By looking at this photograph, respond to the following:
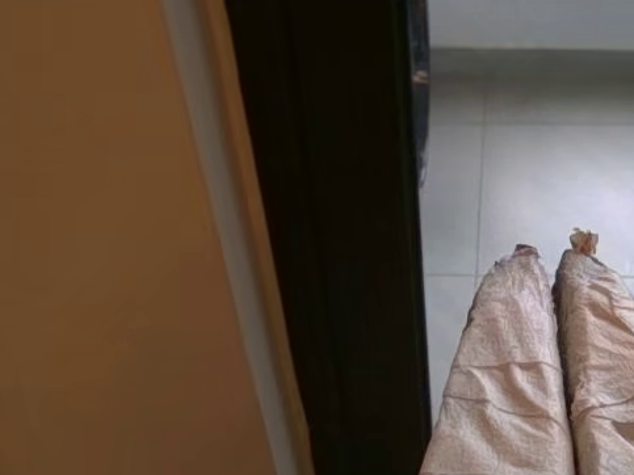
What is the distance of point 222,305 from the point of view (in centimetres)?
64.0

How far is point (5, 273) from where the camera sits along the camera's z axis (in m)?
0.678

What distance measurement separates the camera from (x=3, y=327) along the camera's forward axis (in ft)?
2.341

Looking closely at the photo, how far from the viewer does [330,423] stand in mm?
817

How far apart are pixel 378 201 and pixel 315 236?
2.45 inches

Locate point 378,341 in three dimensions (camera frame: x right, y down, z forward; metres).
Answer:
(0.056, 0.093, 0.762)

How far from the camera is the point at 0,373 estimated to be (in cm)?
74.6

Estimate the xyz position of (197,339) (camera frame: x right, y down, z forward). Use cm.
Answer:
(-8.7, 7.8, 66.7)

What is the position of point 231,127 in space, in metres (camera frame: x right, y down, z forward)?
(-0.059, -0.079, 0.659)

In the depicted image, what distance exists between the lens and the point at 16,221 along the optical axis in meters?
0.647

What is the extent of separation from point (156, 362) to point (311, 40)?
0.274 metres

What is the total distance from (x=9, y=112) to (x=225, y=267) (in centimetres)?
16.4

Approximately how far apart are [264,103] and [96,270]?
0.562 ft

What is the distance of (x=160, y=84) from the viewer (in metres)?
0.553

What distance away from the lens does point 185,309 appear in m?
0.652

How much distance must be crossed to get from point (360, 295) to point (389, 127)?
0.161m

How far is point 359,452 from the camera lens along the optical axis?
836 mm
